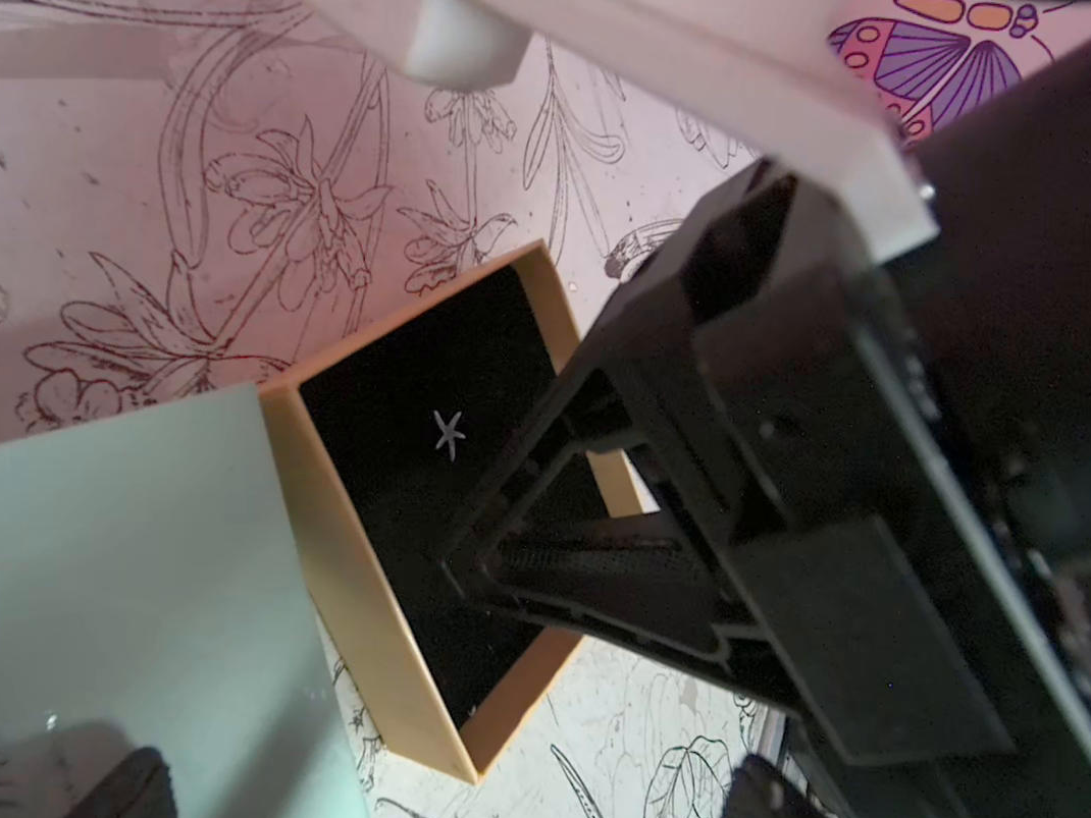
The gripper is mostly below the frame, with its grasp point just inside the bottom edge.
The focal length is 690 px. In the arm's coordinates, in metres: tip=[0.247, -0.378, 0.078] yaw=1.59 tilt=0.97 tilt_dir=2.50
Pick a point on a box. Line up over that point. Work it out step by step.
Box: at (394, 418)
Spot straight below the gripper: (330, 752)
Offset right in the image ≈ 0.023 m
Offset up in the image ≈ 0.061 m
Image right, in the arm's axes = (cos(yaw), sin(yaw)) = (cos(1.59), sin(1.59)) = (-0.019, 1.000)
Image up, in the arm's axes = (-sin(yaw), cos(yaw)) = (-1.000, -0.019)
Move = offset right × image right + offset up × image up = 0.023 × (-0.019, 1.000) + 0.061 × (-1.000, -0.019) = (-0.061, 0.022) m
Target = tip + move = (0.247, -0.378) + (-0.061, 0.022) = (0.186, -0.356) m
Length of the move = √((-0.061)² + 0.022²) = 0.065 m
Lined up to begin with (within 0.02 m)? 0.065 ≥ 0.02, so no
